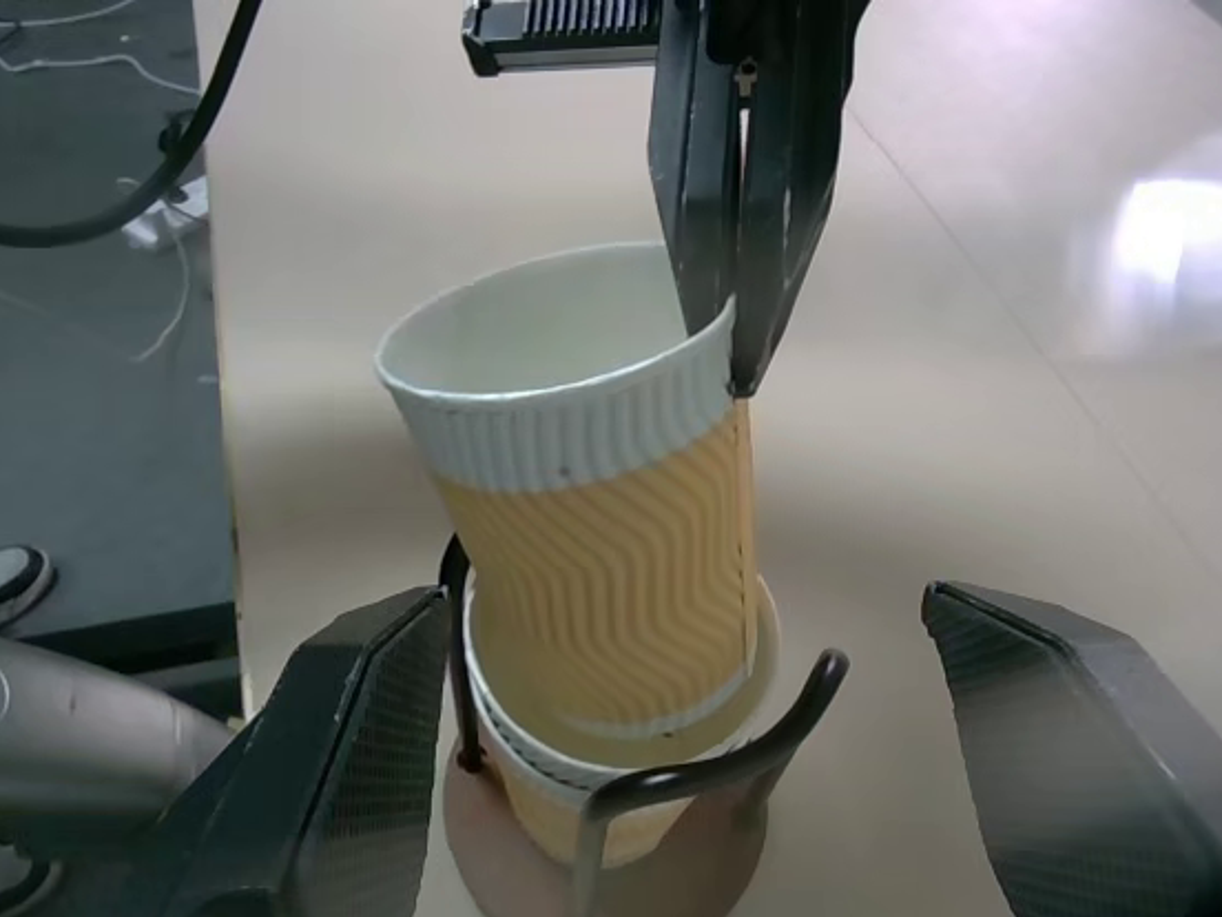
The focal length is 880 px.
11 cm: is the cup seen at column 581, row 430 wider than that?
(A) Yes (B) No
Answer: B
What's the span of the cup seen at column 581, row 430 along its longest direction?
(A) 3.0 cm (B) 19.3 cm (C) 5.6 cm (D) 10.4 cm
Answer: D
